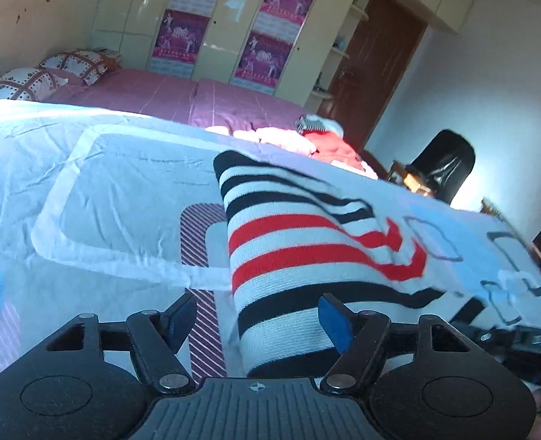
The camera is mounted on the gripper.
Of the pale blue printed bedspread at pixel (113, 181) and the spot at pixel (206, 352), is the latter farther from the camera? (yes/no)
no

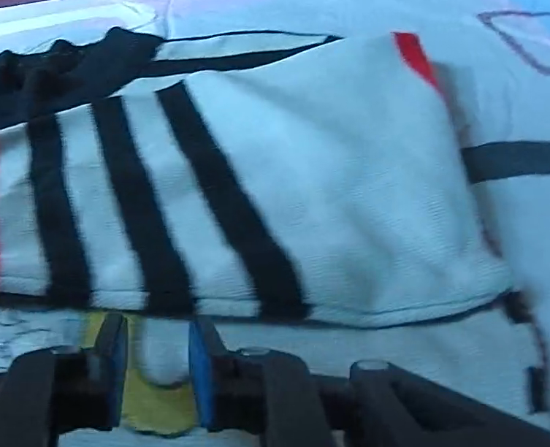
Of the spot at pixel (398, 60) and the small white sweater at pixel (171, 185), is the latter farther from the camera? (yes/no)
no

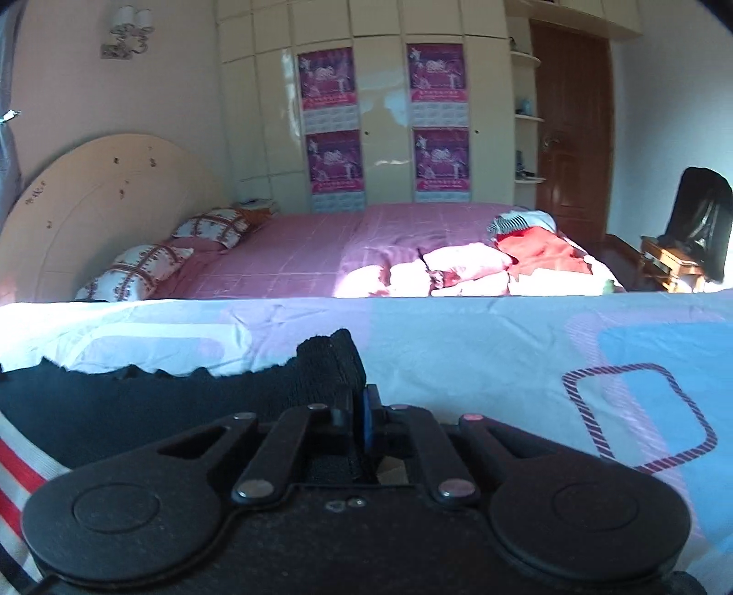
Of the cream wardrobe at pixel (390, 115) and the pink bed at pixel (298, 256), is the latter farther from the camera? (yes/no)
no

